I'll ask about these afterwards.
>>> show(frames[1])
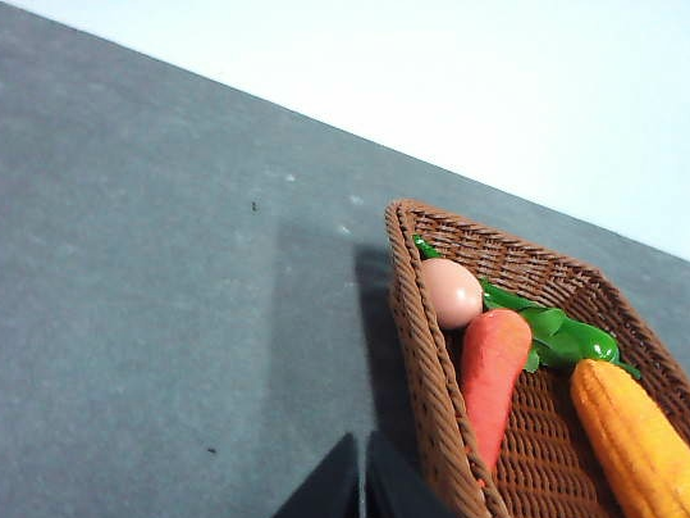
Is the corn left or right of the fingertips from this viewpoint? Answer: right
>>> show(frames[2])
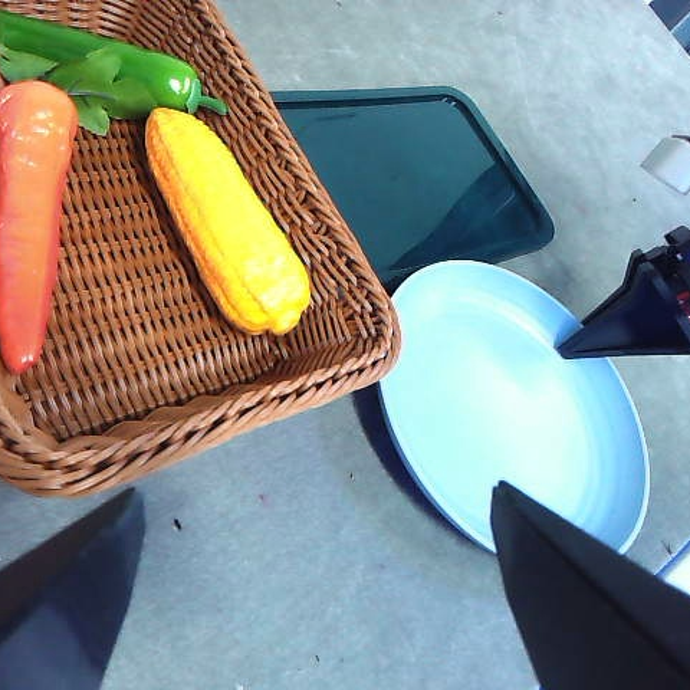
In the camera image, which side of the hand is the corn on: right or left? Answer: left
